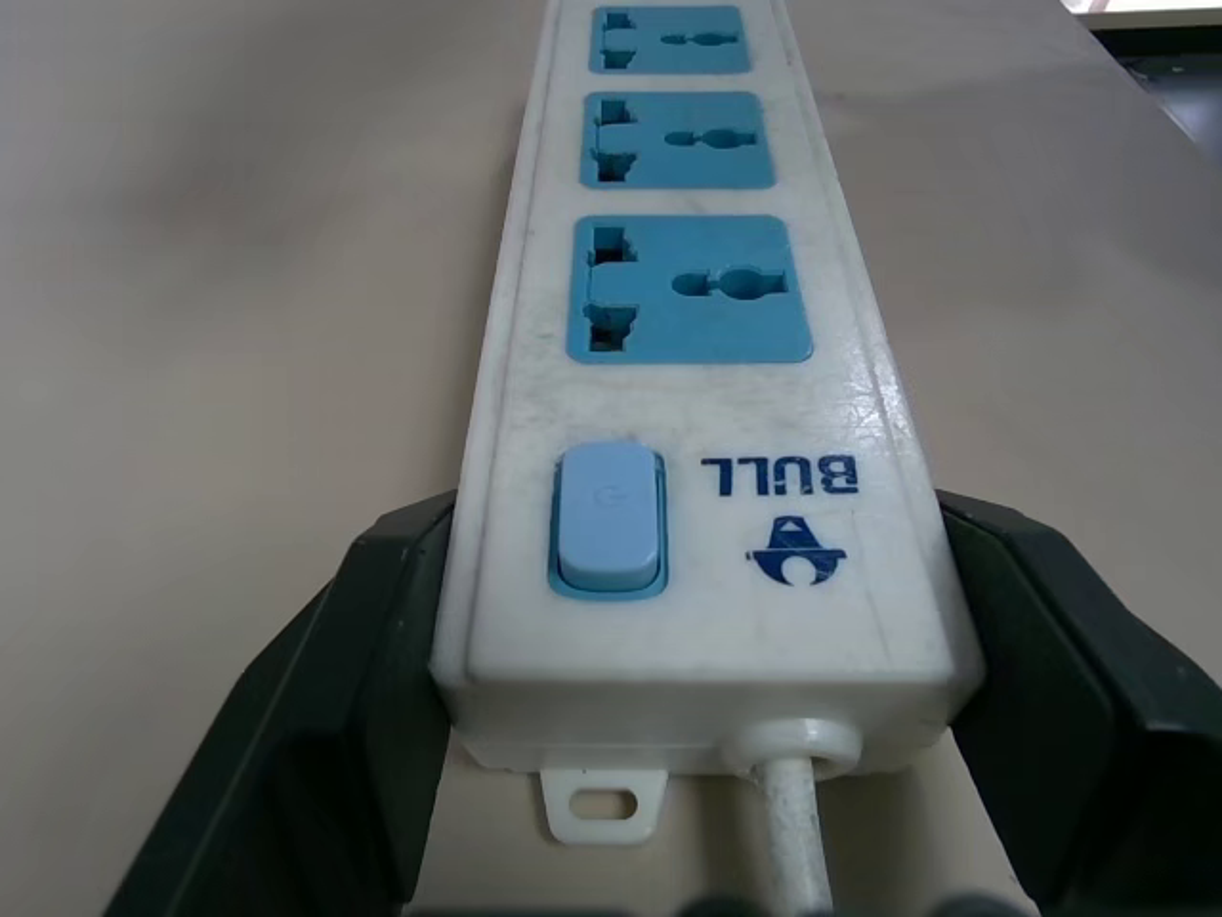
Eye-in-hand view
Estimate the blue switch's real width, not how big it looks in the image.
0.4 in
Quick check: how far is the blue switch at (x=608, y=507) from the long white plastic power strip at (x=736, y=669)?
0.8 in
Give me the range from the camera to the long white plastic power strip.
2.9 in
Find the depth of the blue switch.
3.2 in
